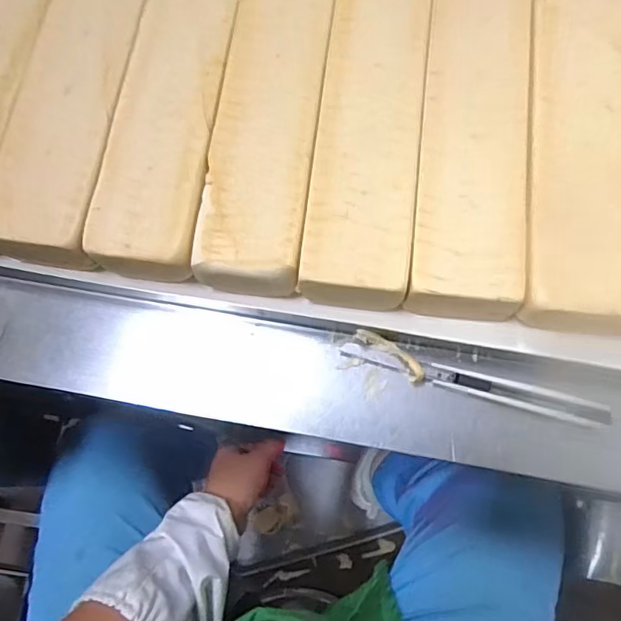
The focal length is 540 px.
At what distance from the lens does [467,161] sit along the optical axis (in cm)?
39.8

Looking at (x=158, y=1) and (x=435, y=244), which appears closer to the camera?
(x=435, y=244)

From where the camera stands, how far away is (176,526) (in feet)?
1.556

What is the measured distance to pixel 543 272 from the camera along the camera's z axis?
374 mm

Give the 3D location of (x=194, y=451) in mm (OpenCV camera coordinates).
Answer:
(-182, 223, 845)

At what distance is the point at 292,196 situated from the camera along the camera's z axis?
0.396 m

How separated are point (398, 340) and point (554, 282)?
11.4 centimetres

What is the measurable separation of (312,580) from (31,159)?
1.032 meters

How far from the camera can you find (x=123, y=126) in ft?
1.377

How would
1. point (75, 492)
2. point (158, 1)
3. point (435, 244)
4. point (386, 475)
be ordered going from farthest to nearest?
point (386, 475) → point (75, 492) → point (158, 1) → point (435, 244)

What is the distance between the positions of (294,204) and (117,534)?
0.383 metres

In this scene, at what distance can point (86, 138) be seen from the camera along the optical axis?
0.415m

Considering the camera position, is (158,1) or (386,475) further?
(386,475)

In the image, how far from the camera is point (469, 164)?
1.302 feet

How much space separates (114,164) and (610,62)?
38.1 cm

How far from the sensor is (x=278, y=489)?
1174mm

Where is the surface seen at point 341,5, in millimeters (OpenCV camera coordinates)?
(25, -246, 449)

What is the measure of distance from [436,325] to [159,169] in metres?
0.238

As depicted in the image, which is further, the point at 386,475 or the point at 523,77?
the point at 386,475

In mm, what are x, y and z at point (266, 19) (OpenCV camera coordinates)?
(-36, -234, 448)

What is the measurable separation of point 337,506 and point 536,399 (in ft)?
2.823

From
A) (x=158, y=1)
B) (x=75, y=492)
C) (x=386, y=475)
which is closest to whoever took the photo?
(x=158, y=1)

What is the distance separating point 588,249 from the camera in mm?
377
